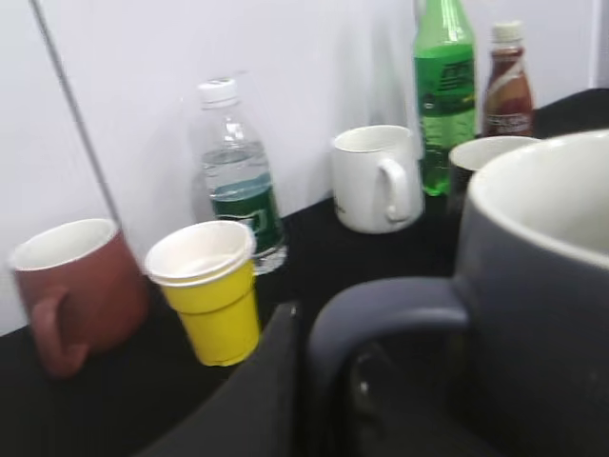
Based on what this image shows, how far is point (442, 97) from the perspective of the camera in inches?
18.16

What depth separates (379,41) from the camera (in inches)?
20.92

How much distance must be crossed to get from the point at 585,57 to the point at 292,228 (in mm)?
565

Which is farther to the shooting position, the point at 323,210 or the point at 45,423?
the point at 323,210

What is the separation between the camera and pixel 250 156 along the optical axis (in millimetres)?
393

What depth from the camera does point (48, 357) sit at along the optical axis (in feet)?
0.994

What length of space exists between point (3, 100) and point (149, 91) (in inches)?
4.34

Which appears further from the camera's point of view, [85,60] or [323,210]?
[323,210]

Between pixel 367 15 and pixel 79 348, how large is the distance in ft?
1.395

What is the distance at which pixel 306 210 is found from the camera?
1.719 ft

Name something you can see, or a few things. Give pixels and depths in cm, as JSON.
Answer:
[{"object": "green soda bottle", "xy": [444, 95], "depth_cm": 45.9}, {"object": "small brown bottle", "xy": [506, 80], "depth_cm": 51.7}]

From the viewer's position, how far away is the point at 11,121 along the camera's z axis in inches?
14.48

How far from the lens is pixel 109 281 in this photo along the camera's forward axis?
13.60 inches

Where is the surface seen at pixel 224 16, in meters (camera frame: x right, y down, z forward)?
(-0.074, -0.180, 0.433)

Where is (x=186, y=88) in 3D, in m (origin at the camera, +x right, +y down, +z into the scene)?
(-0.109, -0.114, 0.431)

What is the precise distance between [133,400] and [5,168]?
21.2 centimetres

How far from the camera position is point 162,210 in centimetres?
44.7

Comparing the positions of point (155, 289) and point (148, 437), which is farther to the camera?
point (155, 289)
